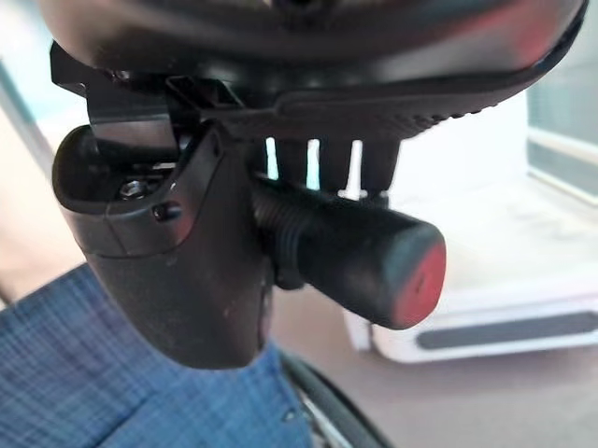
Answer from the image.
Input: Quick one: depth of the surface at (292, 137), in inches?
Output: 3.0
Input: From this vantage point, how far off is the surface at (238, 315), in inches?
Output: 3.2
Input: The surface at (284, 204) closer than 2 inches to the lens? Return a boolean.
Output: false
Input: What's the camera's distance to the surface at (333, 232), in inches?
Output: 3.2
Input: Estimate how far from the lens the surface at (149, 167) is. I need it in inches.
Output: 2.5
